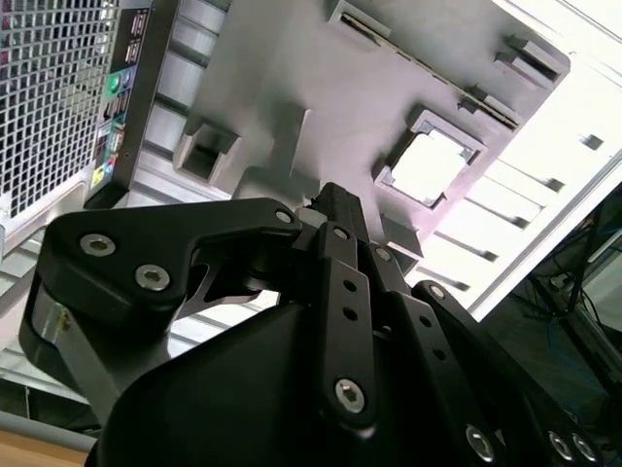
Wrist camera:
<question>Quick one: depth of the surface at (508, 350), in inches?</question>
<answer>The depth is 60.4 in.</answer>
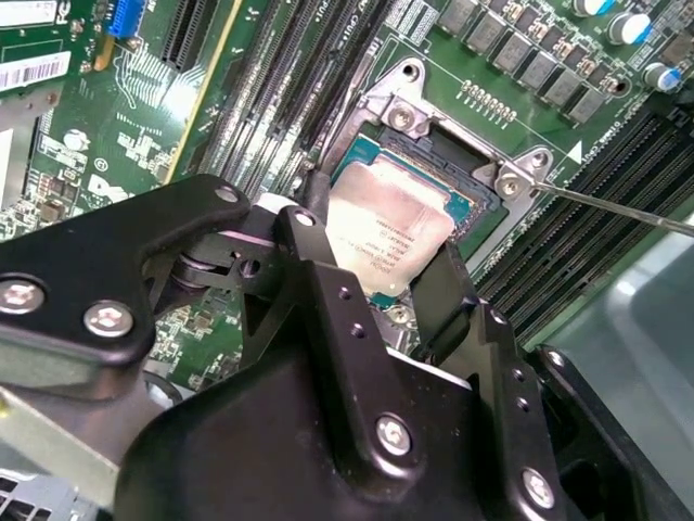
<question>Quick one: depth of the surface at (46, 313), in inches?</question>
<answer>The depth is 2.3 in.</answer>
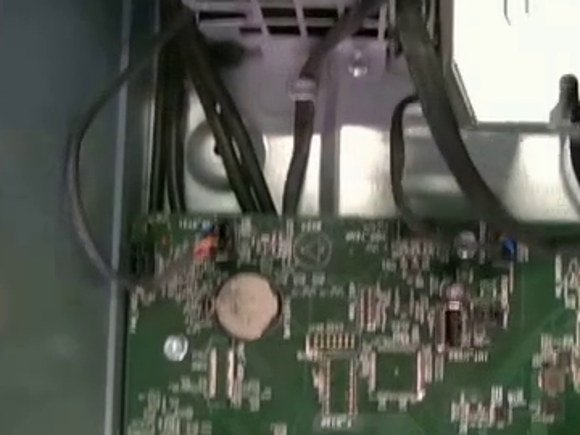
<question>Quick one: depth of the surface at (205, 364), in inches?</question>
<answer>The depth is 8.3 in.</answer>
